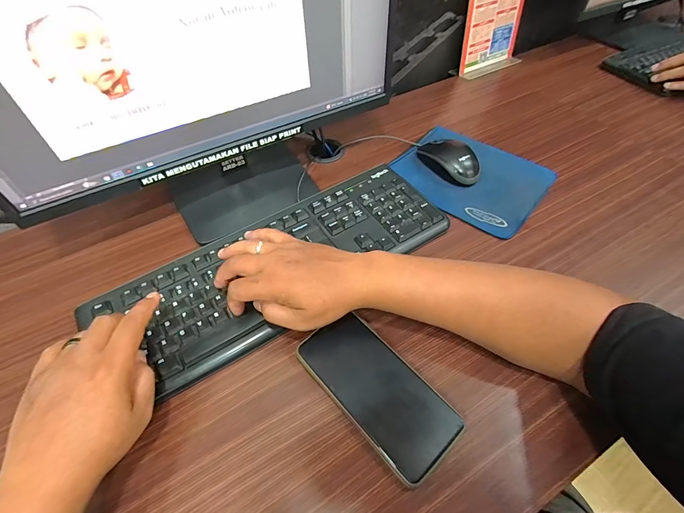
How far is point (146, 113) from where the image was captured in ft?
1.25

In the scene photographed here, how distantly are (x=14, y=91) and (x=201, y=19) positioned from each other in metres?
0.18

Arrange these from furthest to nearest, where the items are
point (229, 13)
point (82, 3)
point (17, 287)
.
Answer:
point (17, 287) → point (229, 13) → point (82, 3)

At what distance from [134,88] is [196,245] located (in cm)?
19.1

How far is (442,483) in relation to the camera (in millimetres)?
297

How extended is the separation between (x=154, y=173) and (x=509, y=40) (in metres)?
0.76

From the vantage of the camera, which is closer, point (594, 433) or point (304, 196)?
point (594, 433)

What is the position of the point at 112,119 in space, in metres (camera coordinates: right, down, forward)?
(-0.240, -0.143, 0.364)

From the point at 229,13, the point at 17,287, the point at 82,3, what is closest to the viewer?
the point at 82,3

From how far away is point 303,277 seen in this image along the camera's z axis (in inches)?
12.92

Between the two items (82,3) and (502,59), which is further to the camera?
(502,59)

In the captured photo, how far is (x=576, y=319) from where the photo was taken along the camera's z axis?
0.30 meters

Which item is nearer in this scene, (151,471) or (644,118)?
(151,471)

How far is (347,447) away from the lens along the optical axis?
12.46 inches

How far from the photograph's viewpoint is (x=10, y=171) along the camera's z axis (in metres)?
0.35

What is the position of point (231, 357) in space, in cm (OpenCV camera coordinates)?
(-11.6, 10.6, 36.6)

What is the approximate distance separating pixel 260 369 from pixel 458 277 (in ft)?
0.72

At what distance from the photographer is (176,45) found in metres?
0.35

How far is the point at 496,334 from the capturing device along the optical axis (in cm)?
32.3

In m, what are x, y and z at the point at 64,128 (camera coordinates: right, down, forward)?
(-0.278, -0.128, 0.349)

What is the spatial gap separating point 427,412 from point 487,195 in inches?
12.55

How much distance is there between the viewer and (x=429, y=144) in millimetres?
549

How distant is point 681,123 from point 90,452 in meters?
1.03
